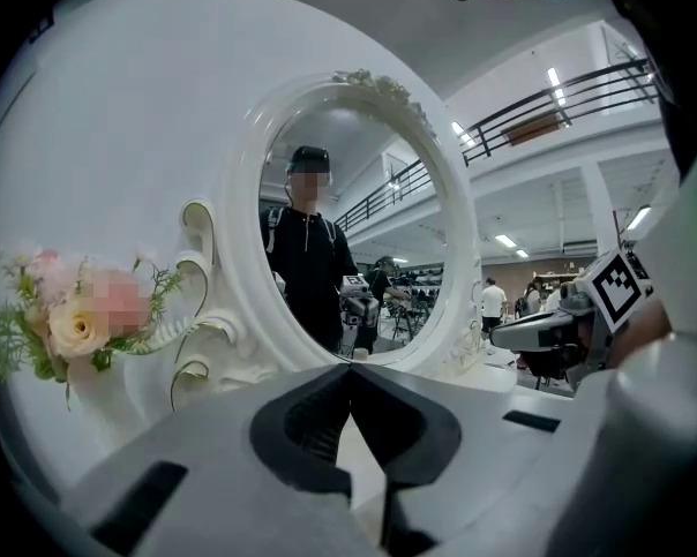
What's the distance to pixel (452, 322) from the camera position? I need it in mm.
Answer:
About 363 mm
Estimate the real-world distance between pixel (290, 332) and pixel (449, 332). I need it in mm.
Answer:
About 339 mm
Say the depth of pixel (440, 143). I need it in mm.
Answer:
About 381 mm
In this photo, does pixel (290, 332) lie less than 400 mm from the point the shot was taken from? True or false?
Answer:
True
How far is pixel (440, 143) to pixel (334, 361)? I need it in mm.
Answer:
About 584 mm
How far apart, point to point, are pixel (209, 332) and pixel (452, 322)? I need it in mm.
Answer:
About 446 mm
